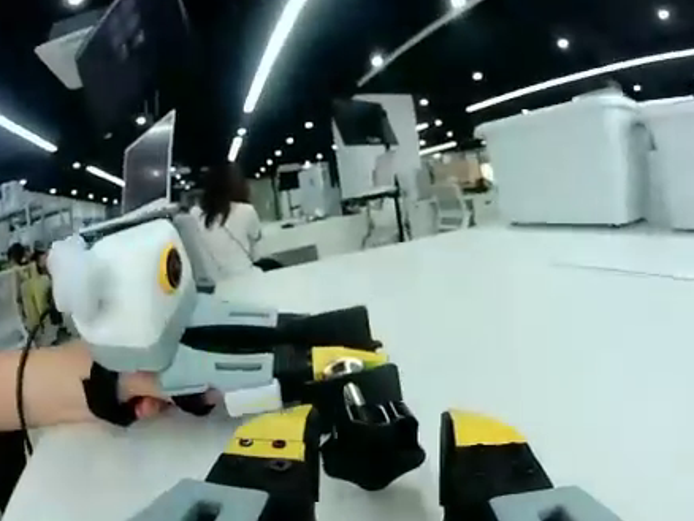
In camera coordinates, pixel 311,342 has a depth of twenty centimetres.
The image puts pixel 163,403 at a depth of nineteen centimetres.
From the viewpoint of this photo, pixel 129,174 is eighty-six centimetres away.
